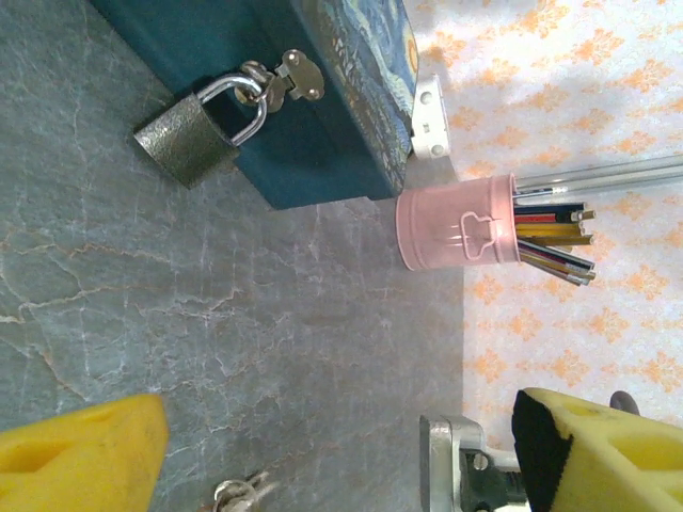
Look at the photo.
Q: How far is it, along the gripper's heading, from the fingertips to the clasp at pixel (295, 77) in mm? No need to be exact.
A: 104
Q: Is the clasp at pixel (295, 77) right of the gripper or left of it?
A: left
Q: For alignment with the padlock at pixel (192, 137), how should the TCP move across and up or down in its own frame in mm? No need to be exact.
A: left 59, up 43
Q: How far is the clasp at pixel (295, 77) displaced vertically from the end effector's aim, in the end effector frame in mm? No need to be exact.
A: up 64
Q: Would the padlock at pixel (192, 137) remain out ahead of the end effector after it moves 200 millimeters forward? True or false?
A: False
